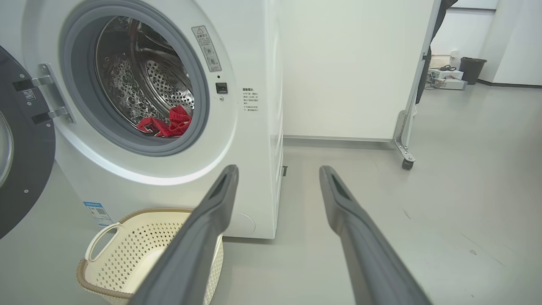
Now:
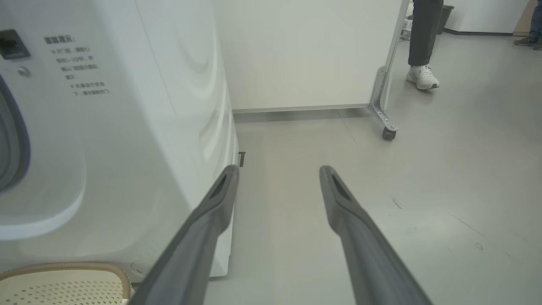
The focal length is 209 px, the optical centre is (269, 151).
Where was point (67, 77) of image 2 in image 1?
[244, 103]
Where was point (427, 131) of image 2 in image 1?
[444, 166]
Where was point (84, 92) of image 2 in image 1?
[248, 109]
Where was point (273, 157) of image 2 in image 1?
[309, 172]
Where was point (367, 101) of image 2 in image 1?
[391, 136]
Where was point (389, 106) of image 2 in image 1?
[411, 143]
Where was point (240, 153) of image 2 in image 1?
[284, 167]
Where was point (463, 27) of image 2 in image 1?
[497, 79]
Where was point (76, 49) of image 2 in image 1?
[252, 93]
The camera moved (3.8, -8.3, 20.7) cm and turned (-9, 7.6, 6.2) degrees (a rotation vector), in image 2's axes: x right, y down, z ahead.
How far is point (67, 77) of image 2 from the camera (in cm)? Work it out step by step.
In image 1: (244, 103)
Lens distortion: too large to triangulate
Depth ≈ 14.3 cm
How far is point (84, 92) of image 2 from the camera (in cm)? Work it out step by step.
In image 1: (248, 109)
Lens distortion: too large to triangulate
Depth ≈ 15.1 cm
